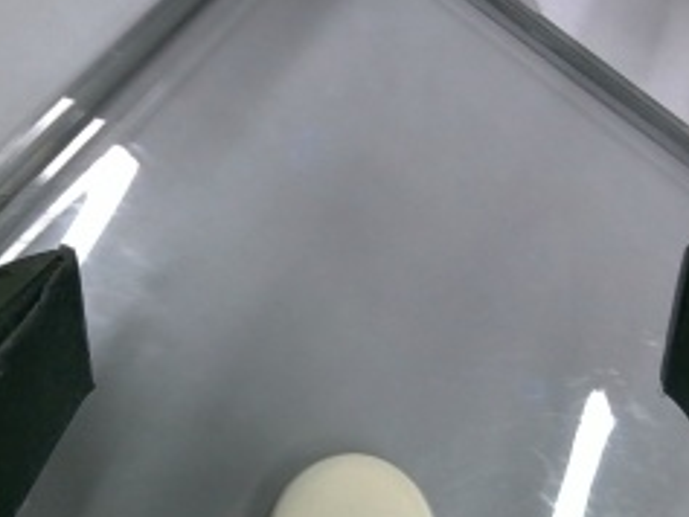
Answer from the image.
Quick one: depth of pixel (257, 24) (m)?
0.157 m
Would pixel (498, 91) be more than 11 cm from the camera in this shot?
yes
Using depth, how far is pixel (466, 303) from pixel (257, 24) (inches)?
3.4 in
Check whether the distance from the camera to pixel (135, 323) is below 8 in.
yes
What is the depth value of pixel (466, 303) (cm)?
15.4 cm
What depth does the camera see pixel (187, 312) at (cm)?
13.1 cm
